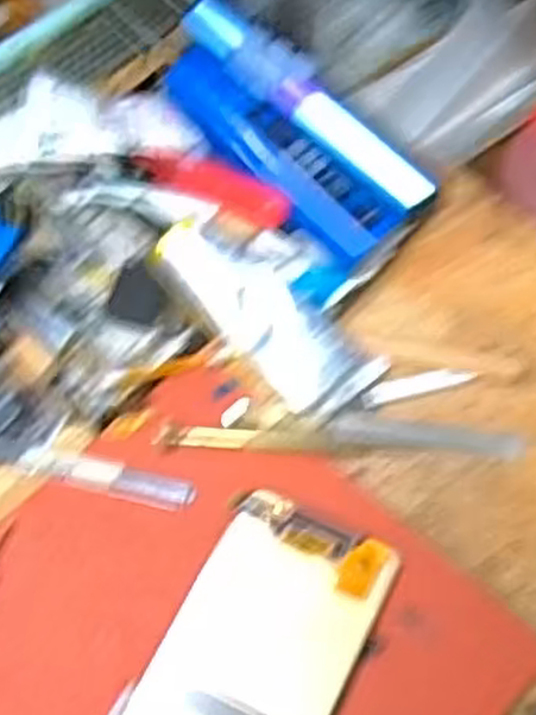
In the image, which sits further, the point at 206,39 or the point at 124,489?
the point at 206,39

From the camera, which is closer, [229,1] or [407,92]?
[229,1]

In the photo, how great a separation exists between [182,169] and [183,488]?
0.566 ft

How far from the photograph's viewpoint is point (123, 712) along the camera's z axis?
0.34 m

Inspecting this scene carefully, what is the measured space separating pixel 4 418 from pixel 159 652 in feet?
0.44

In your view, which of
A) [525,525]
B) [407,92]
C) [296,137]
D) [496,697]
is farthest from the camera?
[407,92]

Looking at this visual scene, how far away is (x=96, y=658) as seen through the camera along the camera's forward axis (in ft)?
1.18

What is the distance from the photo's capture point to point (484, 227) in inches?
18.53

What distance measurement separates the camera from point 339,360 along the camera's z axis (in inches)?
16.59

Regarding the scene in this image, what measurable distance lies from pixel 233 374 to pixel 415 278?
0.10 metres

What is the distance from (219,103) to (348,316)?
125mm

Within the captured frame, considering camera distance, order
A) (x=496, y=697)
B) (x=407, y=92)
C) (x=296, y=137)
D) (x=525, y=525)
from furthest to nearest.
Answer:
(x=407, y=92), (x=296, y=137), (x=525, y=525), (x=496, y=697)

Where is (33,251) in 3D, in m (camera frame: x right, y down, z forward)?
(-0.121, -0.055, 0.467)

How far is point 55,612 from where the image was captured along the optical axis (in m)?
0.37

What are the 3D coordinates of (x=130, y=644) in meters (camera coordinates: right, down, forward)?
(-0.056, 0.116, 0.360)

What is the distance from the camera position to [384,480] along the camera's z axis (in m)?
0.40

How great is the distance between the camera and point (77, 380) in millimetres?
428

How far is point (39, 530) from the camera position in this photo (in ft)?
1.27

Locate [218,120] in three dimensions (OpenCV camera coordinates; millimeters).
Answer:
(-25, -118, 463)

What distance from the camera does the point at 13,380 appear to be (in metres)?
0.42

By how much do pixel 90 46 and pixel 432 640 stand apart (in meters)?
0.36

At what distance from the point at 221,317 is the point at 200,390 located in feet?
0.12

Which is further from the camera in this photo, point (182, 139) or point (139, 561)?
point (182, 139)
